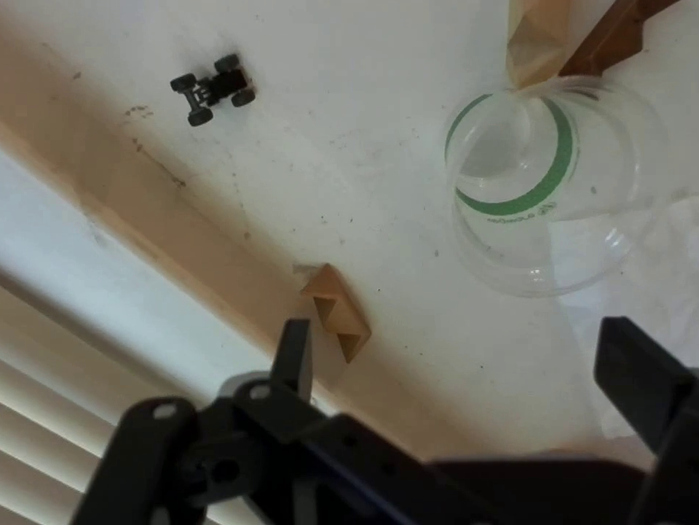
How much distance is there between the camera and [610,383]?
0.500 feet

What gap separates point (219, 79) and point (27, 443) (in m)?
0.28

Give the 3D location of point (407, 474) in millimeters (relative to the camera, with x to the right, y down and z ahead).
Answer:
(9, 33, 83)

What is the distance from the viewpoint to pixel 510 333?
381 millimetres

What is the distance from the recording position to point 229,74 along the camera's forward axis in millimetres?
287

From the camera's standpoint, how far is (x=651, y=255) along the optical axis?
339 millimetres

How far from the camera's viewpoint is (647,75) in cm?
30.3

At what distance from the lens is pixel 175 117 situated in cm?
30.4

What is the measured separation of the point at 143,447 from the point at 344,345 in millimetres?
272

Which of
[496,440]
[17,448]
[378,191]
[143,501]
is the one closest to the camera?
[143,501]

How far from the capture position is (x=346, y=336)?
1.189 ft

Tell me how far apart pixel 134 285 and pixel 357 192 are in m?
0.14

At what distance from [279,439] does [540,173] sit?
27.8 cm

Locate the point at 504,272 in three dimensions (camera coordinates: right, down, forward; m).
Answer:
(0.104, 0.007, 0.358)

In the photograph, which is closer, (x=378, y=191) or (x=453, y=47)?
(x=453, y=47)

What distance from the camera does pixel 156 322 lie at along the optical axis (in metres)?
0.28

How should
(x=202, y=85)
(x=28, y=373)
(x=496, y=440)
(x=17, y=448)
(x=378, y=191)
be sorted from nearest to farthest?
(x=28, y=373), (x=202, y=85), (x=378, y=191), (x=17, y=448), (x=496, y=440)

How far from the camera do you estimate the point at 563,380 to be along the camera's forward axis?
40.1 cm

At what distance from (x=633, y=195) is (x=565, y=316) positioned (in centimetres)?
9.3

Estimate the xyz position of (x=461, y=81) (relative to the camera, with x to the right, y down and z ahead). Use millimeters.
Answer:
(64, -102, 301)

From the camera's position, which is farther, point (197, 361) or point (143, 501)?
point (197, 361)

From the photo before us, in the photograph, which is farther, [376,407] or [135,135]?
[376,407]

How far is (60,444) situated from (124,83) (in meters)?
0.25
